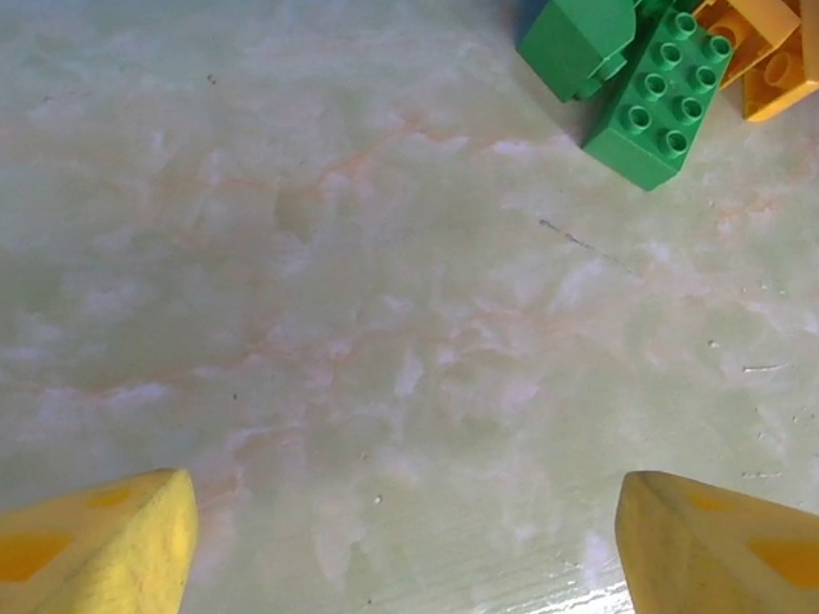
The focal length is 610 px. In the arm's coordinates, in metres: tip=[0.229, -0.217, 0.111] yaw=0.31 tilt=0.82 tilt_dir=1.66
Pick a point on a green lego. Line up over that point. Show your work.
Green lego: pixel (642, 137)
Going straight down, the gripper lands at: (334, 456)
Offset right in the picture ≈ 0.101 m
Offset up in the picture ≈ 0.110 m
Picture right, in the arm's axes = (cos(yaw), sin(yaw)) = (cos(0.31), sin(0.31)) = (0.952, 0.305)
Picture up, in the arm's axes = (-sin(yaw), cos(yaw)) = (-0.305, 0.952)
Move = offset right × picture right + offset up × picture up = 0.101 × (0.952, 0.305) + 0.110 × (-0.305, 0.952) = (0.063, 0.136) m
New position = tip + move = (0.229, -0.217) + (0.063, 0.136) = (0.292, -0.081) m
Distance to move = √(0.063² + 0.136²) = 0.150 m
Lined up to begin with (within 0.02 m)? 0.150 ≥ 0.02, so no
